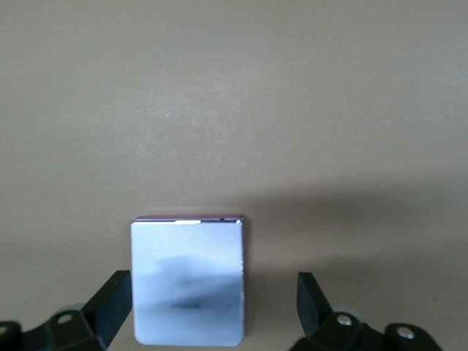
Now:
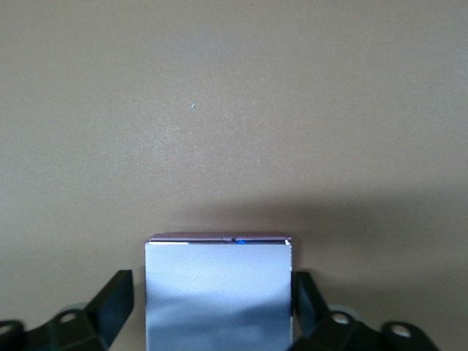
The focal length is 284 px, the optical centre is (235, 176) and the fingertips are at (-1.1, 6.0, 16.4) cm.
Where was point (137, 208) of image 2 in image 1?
[125, 197]
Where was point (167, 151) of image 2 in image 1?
[148, 151]
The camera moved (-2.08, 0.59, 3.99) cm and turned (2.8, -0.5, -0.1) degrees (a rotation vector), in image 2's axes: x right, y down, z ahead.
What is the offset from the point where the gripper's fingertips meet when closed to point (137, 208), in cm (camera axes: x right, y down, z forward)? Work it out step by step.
Match in image 1: (125, 197)
Lens distortion: small
With the camera's turn undone = (125, 197) rotated by (-2.8, 0.5, 0.1) degrees = (127, 211)
Parallax in x = 127 - 137 = -10 px
Pixels from centre = 127 - 235 = -108 px
Depth = (focal length * move right - pixels from centre * move ahead) / parallax = (284 * (-2.08) - (-108) * 3.99) / (-10) = (-590.72 - (-430.92)) / (-10) = -159.8 / (-10) = 16.0 cm
Right of the camera = (x - centre x) * depth / focal length = (137 - 235) * 16.0 / 284 = -5.5 cm
Down from the camera = (y - centre y) * depth / focal length = (208 - 176) * 16.0 / 284 = 1.8 cm
Offset = (right, down, depth) - fingertips = (-5.5, 1.8, 16.0) - (-1.1, 6.0, 16.4) = (-4.4, -4.2, -0.4) cm
Between the fingers? no
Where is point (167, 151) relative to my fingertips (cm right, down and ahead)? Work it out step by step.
Match in image 1: (148, 151)
Lens distortion: small
With the camera's turn undone = (148, 151) rotated by (-2.8, 0.5, 0.1) degrees = (151, 165)
Parallax in x = 151 - 167 = -16 px
Pixels from centre = 151 - 235 = -84 px
Depth = (focal length * move right - pixels from centre * move ahead) / parallax = (284 * (-2.08) - (-84) * 3.99) / (-16) = (-590.72 - (-335.16)) / (-16) = -255.56 / (-16) = 16.0 cm
Right of the camera = (x - centre x) * depth / focal length = (167 - 235) * 16.0 / 284 = -3.8 cm
Down from the camera = (y - centre y) * depth / focal length = (151 - 176) * 16.0 / 284 = -1.4 cm
Offset = (right, down, depth) - fingertips = (-3.8, -1.4, 16.0) - (-1.1, 6.0, 16.4) = (-2.7, -7.4, -0.4) cm
Between the fingers? no
